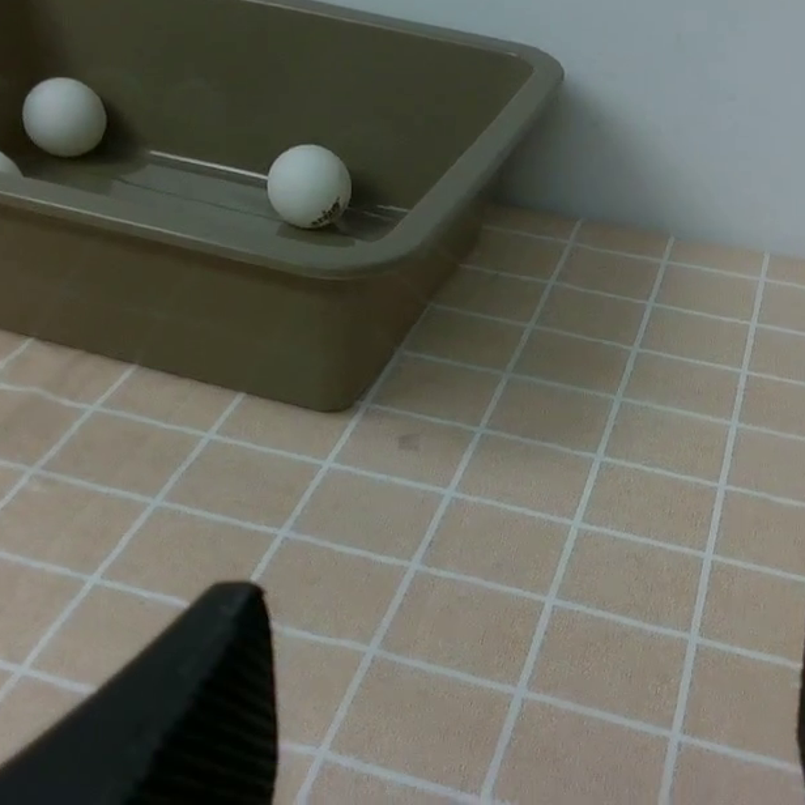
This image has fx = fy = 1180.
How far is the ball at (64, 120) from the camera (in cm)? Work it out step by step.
Physical size: about 3.9 cm
Opposite edges: (64, 77), (64, 156)
Size in the image = 156 - 77 = 79 px
Distance from the camera = focal length * physical size / size in the image = 1180 * 3.9 / 79 = 58.3 cm
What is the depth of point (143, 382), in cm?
47.5
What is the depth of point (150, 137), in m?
0.63
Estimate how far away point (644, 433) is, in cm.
47.1
